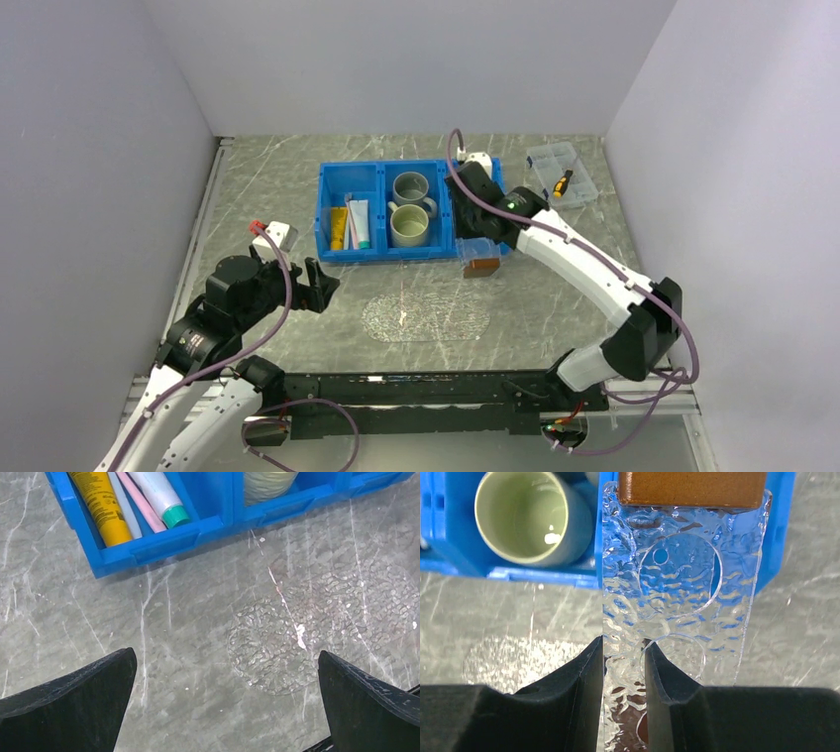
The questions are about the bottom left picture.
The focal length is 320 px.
- the toothpaste at (148, 476) offset left or right of the jaws: Left by 3.9 inches
- left or right from the gripper to the toothbrush at (126, 513): Left
- camera-to-toothpaste at (148, 476) distance: 14.3 inches
- tool tip to the yellow tube at (96, 491): 11.3 inches
- the toothbrush at (126, 513) distance from viewpoint: 14.3 inches
